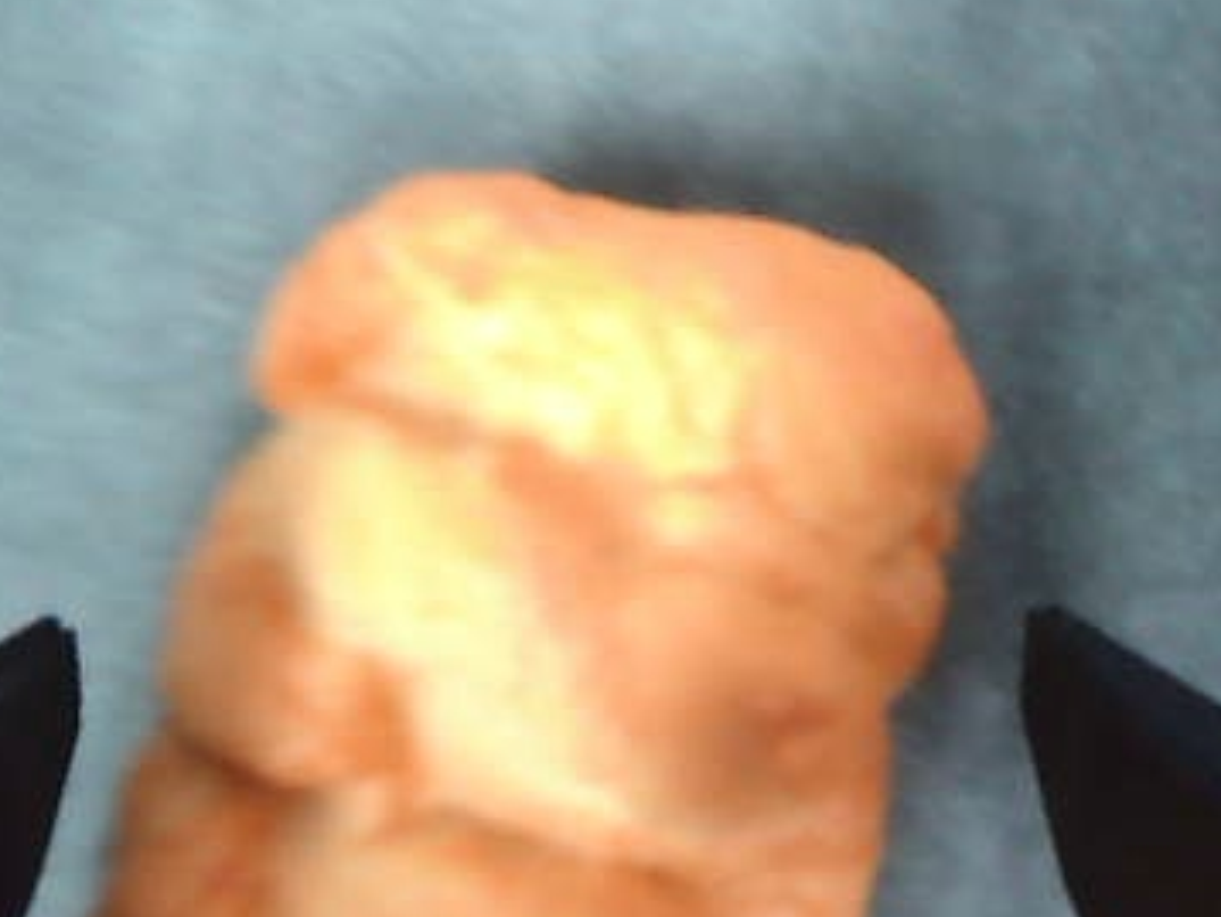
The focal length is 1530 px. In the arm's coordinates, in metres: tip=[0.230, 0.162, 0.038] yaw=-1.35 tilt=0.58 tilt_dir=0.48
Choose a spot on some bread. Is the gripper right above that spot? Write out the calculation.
Bread: pixel (557, 680)
Going straight down, the gripper lands at: (561, 664)
Error right in the image ≈ 0.003 m
Error up in the image ≈ 0.000 m
Image right, in the arm's axes = (cos(yaw), sin(yaw)) = (cos(-1.35), sin(-1.35)) = (0.219, -0.976)
Image up, in the arm's axes = (-sin(yaw), cos(yaw)) = (0.976, 0.219)
Move = error right × image right + error up × image up = 0.003 × (0.219, -0.976) + 0.000 × (0.976, 0.219) = (0.001, -0.003) m
New position = tip + move = (0.230, 0.162) + (0.001, -0.003) = (0.231, 0.159) m
Distance to move = √(0.001² + (-0.003)²) = 0.003 m
Lined up (within 0.02 m)? 0.003 < 0.02, so yes
